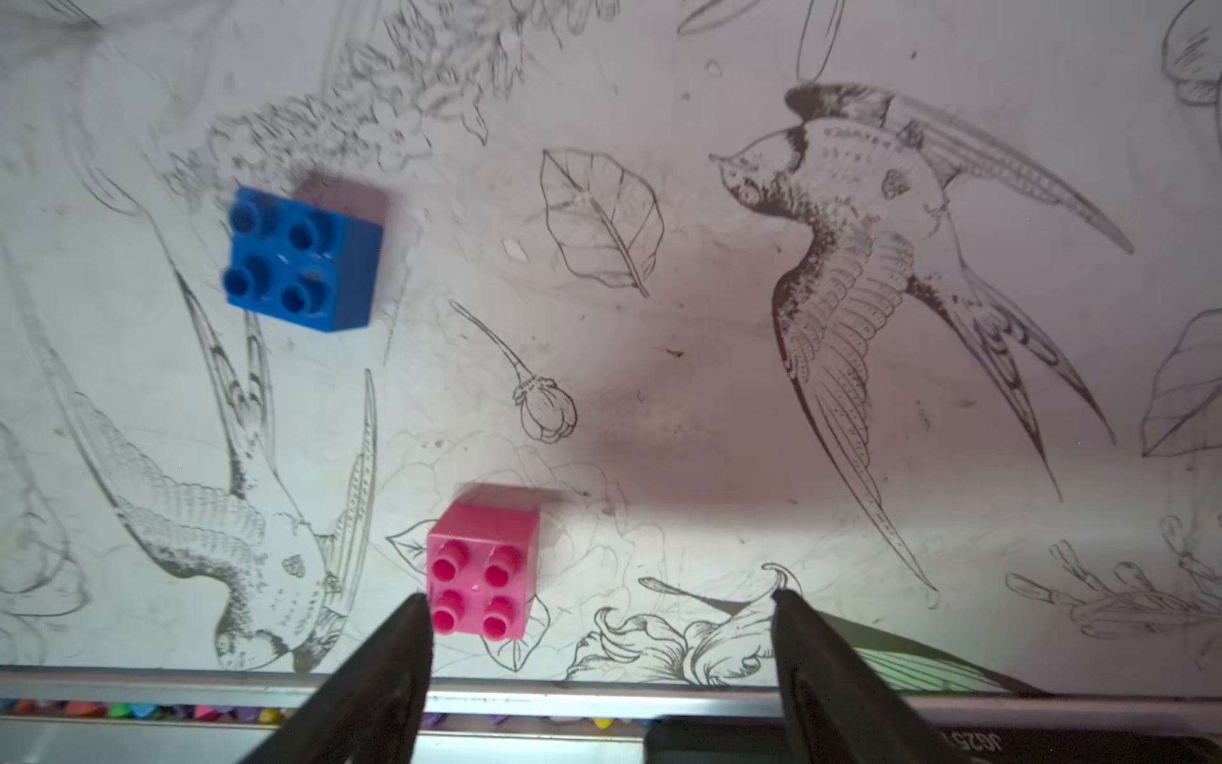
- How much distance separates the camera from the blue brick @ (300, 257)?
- Somewhere near 4.7 inches.
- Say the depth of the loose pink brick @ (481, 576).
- It's about 5.1 inches away.
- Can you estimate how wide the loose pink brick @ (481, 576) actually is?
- It's about 1.3 inches across.
